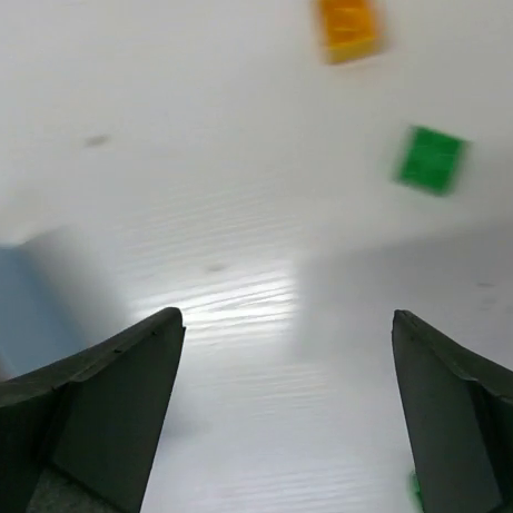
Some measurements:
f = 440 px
<question>Taking the top-left corner as the origin, which would have the maximum y pixel coordinate, the lime-green studded brick @ (432, 158) or the orange lego @ (348, 21)?
[a] the lime-green studded brick
[b] the orange lego</question>
<answer>[a]</answer>
<question>After giving the photo a quarter turn to the right, is the gripper below or above the lime-green studded brick @ (432, 158)?
[a] below
[b] above</question>
<answer>[b]</answer>
<question>Which horizontal direction in the camera image points from the lime-green studded brick @ (432, 158) toward the orange lego @ (348, 21): left or right?
[a] right
[b] left</question>
<answer>[b]</answer>
<question>If this photo were rotated 180 degrees, which would then sit nearer the bottom edge, the orange lego @ (348, 21) or the lime-green studded brick @ (432, 158)?
[a] the orange lego
[b] the lime-green studded brick</question>
<answer>[a]</answer>
<question>To drag the orange lego @ (348, 21) away from the centre of the photo, which way should it be pulled, left or right?
[a] right
[b] left</question>
<answer>[a]</answer>
